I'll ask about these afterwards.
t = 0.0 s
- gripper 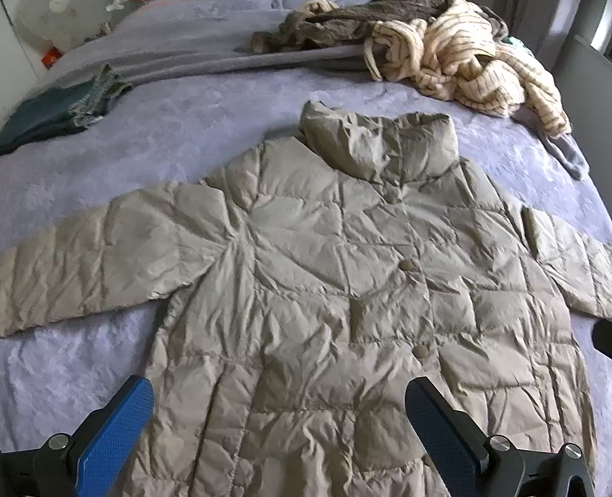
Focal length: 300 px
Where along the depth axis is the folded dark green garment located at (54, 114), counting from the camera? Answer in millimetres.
Close to 453 millimeters.
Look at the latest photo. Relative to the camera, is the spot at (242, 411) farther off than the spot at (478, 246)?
nope
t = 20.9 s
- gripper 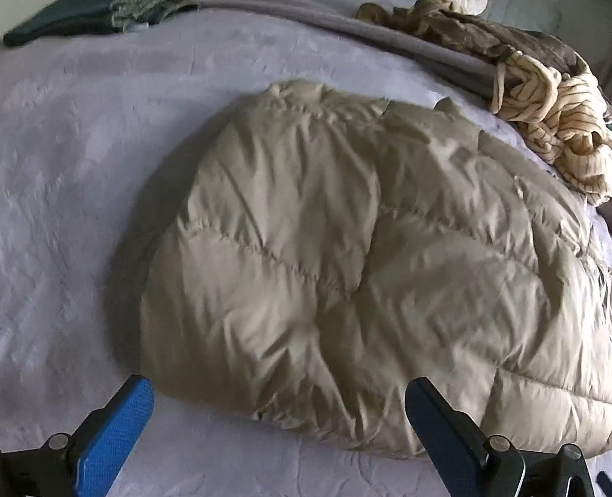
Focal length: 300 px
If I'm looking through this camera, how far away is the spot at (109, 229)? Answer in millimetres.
Its depth is about 164 millimeters.
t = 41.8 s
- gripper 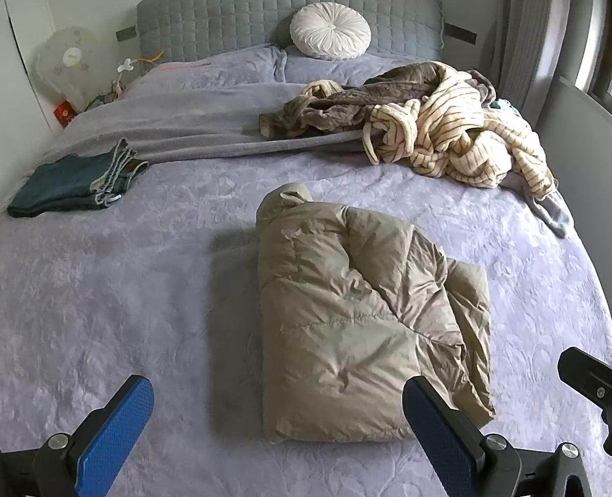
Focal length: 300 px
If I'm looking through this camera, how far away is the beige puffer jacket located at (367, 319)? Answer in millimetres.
About 323 millimeters.
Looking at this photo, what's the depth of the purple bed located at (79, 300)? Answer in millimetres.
About 413 millimeters from the camera.
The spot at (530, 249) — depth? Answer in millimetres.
Maybe 533 millimeters.
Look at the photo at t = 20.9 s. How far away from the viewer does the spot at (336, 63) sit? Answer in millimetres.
Depth: 344 millimeters.
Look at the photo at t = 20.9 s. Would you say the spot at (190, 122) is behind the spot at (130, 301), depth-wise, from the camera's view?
yep
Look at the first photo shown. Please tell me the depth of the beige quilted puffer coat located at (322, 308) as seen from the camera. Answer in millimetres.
Looks like 278 millimeters.
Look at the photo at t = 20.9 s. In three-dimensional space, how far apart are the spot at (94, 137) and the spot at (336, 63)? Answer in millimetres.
I'd say 299 millimeters.
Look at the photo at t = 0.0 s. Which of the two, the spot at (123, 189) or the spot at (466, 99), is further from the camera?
The spot at (466, 99) is farther.
